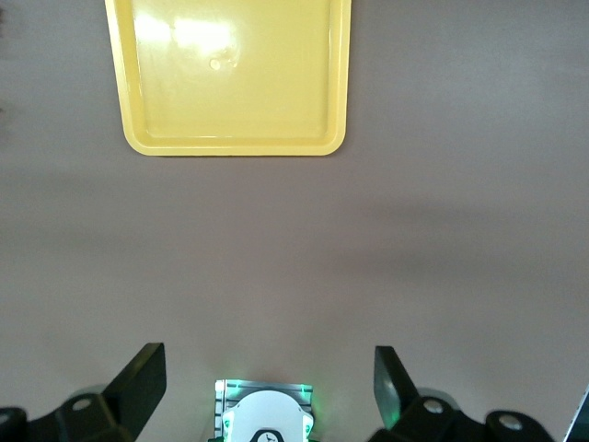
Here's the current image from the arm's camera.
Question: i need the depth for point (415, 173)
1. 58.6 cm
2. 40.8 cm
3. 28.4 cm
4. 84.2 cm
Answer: 1

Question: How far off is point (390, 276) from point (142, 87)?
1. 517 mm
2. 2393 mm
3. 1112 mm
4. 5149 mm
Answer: 1

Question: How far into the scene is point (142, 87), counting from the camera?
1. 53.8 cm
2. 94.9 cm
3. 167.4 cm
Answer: 1

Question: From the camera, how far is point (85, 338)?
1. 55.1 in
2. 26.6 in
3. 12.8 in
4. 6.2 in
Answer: 2

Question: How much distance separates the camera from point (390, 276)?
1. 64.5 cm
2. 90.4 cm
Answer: 1

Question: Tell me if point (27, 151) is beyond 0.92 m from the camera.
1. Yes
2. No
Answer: 2

